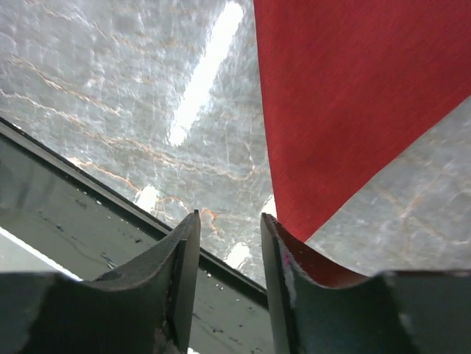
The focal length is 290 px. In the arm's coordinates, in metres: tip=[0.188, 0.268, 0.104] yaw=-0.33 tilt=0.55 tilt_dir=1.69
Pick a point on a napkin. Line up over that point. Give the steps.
Napkin: at (345, 95)
Spot straight below the gripper: (260, 162)
Error right in the picture ≈ 0.058 m
Error up in the picture ≈ 0.054 m
Picture right, in the arm's axes = (cos(yaw), sin(yaw)) = (cos(-0.33), sin(-0.33)) = (0.946, -0.324)
Picture up, in the arm's axes = (-sin(yaw), cos(yaw)) = (0.324, 0.946)
Move = error right × picture right + error up × picture up = 0.058 × (0.946, -0.324) + 0.054 × (0.324, 0.946) = (0.072, 0.032) m
Target = tip + move = (0.188, 0.268) + (0.072, 0.032) = (0.260, 0.300) m
Length of the move = √(0.072² + 0.032²) = 0.079 m
Lined up already (within 0.02 m)? 0.079 ≥ 0.02, so no
